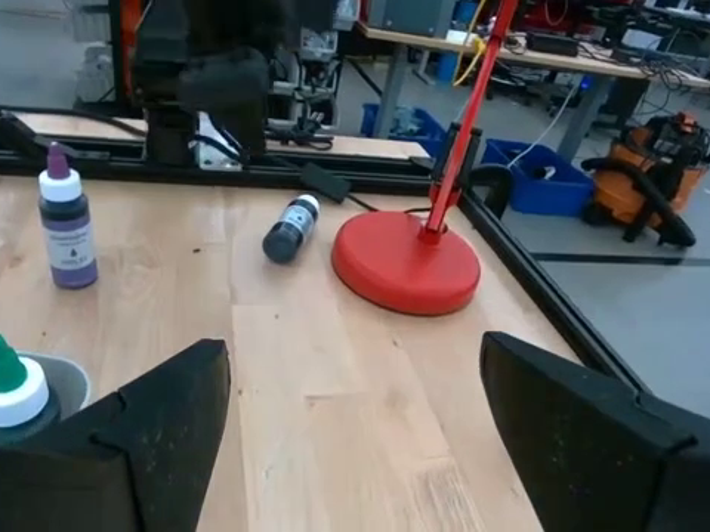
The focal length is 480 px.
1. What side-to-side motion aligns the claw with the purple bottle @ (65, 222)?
Relative to the jaws, the side-to-side position of the purple bottle @ (65, 222) is 19.2 centimetres left.
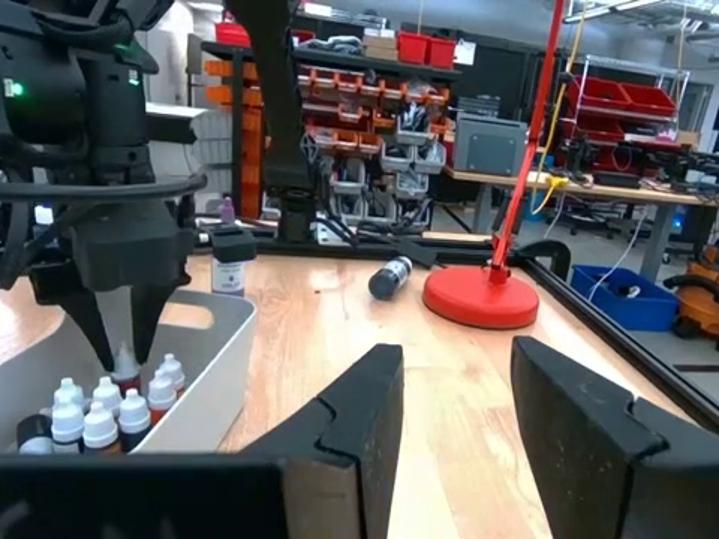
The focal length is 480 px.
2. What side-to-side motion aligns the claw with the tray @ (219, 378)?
Relative to the jaws, the side-to-side position of the tray @ (219, 378) is 13.0 centimetres left.
